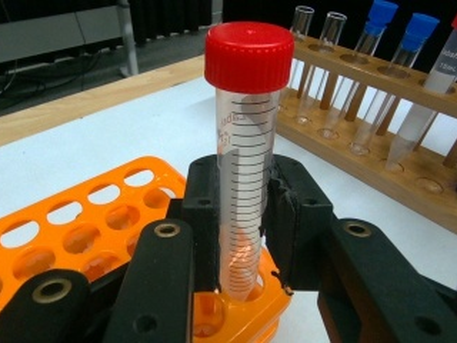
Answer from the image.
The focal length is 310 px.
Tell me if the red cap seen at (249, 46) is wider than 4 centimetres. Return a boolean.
False

